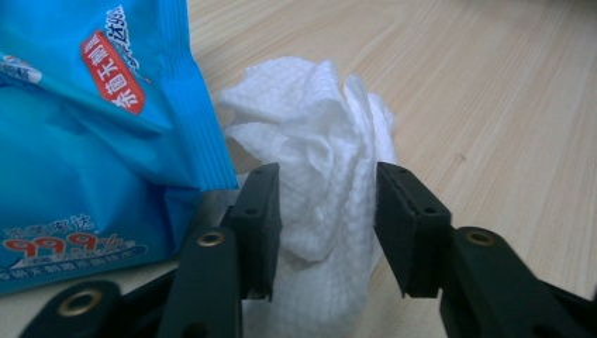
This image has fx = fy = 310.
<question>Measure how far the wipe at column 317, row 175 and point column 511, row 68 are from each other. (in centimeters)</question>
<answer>~17.9 centimeters.</answer>
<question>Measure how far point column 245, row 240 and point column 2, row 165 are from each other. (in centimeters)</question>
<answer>~5.9 centimeters.</answer>
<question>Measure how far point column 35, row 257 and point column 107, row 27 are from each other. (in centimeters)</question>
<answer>~7.6 centimeters.</answer>
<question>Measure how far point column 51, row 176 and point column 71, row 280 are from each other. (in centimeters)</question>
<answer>~3.6 centimeters.</answer>
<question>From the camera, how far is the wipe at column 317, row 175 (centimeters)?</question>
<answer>~9.8 centimeters.</answer>
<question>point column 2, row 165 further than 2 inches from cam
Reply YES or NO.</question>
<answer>YES.</answer>
